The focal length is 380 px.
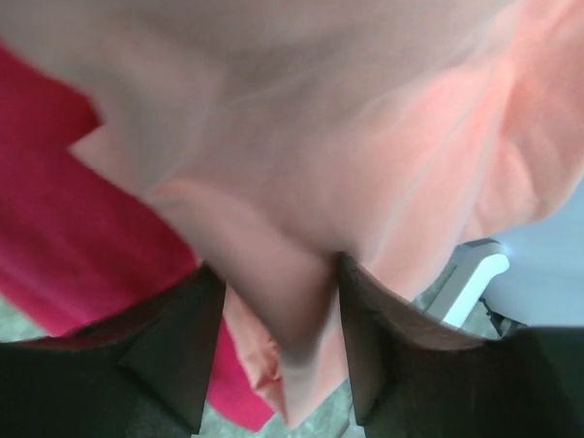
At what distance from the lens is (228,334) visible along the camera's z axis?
163 millimetres

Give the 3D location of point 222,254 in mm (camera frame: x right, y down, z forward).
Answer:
(-22, 11, 122)

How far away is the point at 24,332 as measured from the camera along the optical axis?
186mm

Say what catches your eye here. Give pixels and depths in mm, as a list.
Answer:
- crimson-red cloth [45,219]: 106 mm
- salmon-pink cloth [384,132]: 135 mm

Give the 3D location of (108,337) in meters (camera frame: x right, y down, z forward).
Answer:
(-0.035, 0.023, 0.073)

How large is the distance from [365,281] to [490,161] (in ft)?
0.40

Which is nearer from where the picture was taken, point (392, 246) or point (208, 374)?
point (208, 374)

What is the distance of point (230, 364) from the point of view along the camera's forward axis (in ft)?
0.56

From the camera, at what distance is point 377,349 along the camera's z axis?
0.246ft

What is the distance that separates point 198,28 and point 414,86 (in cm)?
7.7

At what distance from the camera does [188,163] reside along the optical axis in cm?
11.1

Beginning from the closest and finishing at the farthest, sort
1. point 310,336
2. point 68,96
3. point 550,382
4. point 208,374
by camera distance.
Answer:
point 550,382 < point 68,96 < point 208,374 < point 310,336

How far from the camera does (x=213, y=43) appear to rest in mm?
98

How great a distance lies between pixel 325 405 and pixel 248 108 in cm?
26.7

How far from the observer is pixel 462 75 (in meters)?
0.14

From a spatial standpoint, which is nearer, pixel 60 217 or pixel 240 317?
pixel 60 217

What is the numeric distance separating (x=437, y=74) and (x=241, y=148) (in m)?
0.08

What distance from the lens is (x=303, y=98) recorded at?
0.12m
